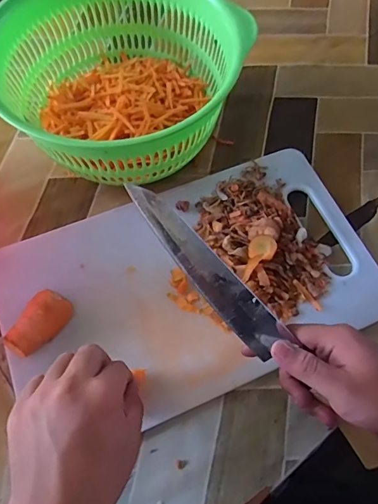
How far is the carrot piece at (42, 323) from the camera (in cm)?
36.1
